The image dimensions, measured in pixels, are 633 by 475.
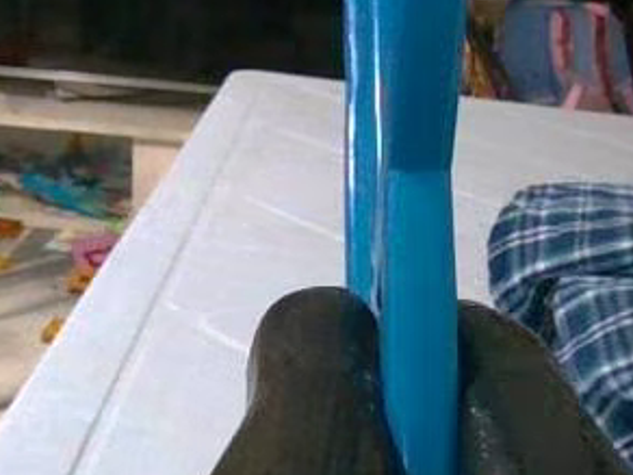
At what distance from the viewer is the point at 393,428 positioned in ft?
0.236

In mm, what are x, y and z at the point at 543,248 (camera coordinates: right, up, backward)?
(78, -4, -299)

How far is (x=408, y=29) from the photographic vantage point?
7.7cm

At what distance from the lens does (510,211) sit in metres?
0.327

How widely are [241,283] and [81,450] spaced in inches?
5.59

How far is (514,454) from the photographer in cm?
6.6

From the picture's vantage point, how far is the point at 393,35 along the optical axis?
7.8cm

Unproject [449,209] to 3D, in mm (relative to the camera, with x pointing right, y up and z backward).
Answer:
(12, 3, -79)

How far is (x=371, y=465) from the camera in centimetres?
6.7

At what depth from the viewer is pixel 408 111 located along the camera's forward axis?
7.9 cm

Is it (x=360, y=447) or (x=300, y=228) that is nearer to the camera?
(x=360, y=447)

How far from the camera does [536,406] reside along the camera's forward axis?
0.071 metres

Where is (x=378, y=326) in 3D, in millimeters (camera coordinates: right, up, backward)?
(6, -9, -86)

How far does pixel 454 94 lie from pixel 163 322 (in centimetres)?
30.5

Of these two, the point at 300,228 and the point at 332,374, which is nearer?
the point at 332,374

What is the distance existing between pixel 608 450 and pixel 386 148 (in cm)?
3.3

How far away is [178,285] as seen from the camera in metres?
0.405
